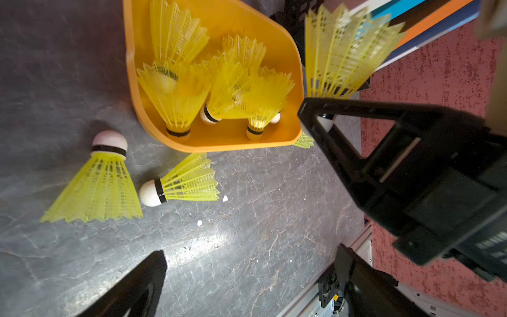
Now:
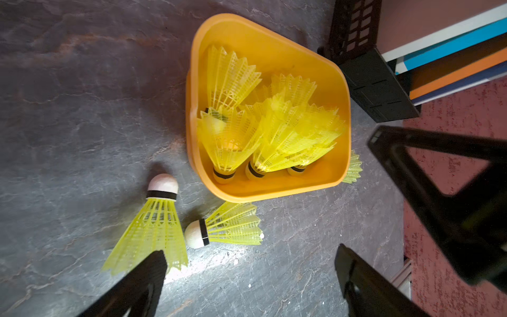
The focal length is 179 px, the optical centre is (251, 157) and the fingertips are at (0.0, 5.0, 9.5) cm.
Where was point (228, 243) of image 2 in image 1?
[187, 200]
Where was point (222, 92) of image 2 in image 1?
[168, 47]
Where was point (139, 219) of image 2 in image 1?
[84, 173]
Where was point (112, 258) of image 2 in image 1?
[54, 210]
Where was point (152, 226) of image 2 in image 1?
[98, 179]
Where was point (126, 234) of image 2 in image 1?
[68, 187]
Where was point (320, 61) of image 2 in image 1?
[268, 24]
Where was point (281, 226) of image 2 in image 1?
[245, 189]
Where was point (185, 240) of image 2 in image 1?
[139, 197]
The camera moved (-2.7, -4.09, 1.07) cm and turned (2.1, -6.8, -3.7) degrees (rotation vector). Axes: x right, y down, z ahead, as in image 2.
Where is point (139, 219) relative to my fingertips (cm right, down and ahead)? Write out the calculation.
In image 1: (84, 173)
Lens distortion: small
Without the rotation = (84, 173) rotated by (-2.1, 6.8, 3.7) degrees = (119, 169)
Disparity in y = 169 - 219 = -50 px
Pixels from centre = 169 - 157 = 12 px
Depth = (focal length · move down - pixels from centre · move ahead) / disparity = (179 · (-4.09) - 12 · 1.07) / (-50) = (-732.11 - 12.84) / (-50) = -744.95 / (-50) = 14.9 cm
Right of the camera ≈ -9.3 cm
Down from the camera ≈ 4.9 cm
From the fingertips = (right, down, depth) - fingertips = (-9.3, 4.9, 14.9) - (0.0, 5.0, 9.5) = (-9.3, -0.1, 5.4) cm
If I closed now, would that point be between the fingertips? no
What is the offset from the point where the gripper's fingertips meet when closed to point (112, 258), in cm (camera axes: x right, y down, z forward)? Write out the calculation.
In image 1: (54, 210)
Lens distortion: small
Without the rotation = (54, 210) rotated by (-2.1, 6.8, 3.7) degrees = (91, 200)
Disparity in y = 200 - 258 = -58 px
Pixels from centre = 200 - 157 = 43 px
Depth = (focal length · move down - pixels from centre · move ahead) / disparity = (179 · (-4.09) - 43 · 1.07) / (-58) = (-732.11 - 46.01) / (-58) = -778.12 / (-58) = 13.4 cm
Right of the camera ≈ -10.4 cm
Down from the camera ≈ 7.1 cm
From the fingertips = (right, down, depth) - fingertips = (-10.4, 7.1, 13.4) - (0.0, 5.0, 9.5) = (-10.4, 2.1, 3.9) cm
If I closed now, would that point be between the fingertips? no
